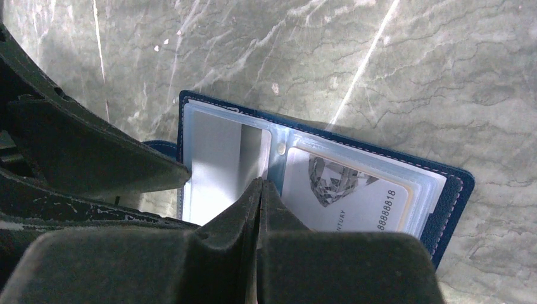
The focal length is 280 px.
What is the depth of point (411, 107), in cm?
10.9
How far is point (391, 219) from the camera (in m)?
0.118
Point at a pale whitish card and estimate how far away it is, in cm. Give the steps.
Position in the image: (366, 209)
Opposite edges: (284, 181), (401, 220)
Apparent size = √((401 - 284)² + (220 - 181)²) = 123 px
Physical size ≈ 5.7 cm
Depth = focal length × physical size / apparent size = 280 × 5.7 / 123 = 13.0 cm
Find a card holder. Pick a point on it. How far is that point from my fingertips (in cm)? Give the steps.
Where the fingertips would meet: pixel (262, 185), depth ≈ 14.9 cm
Card holder: pixel (354, 186), depth ≈ 12.3 cm
Ahead = object depth - fingertip depth = 12.3 - 14.9 = -2.6 cm
Right of the fingertips ≈ 4.2 cm
Down from the fingertips ≈ -0.3 cm
Total distance = √(ahead² + right² + down²) = √((-2.6)² + 4.2² + (-0.3)²) = 4.9 cm
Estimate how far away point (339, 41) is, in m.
0.117
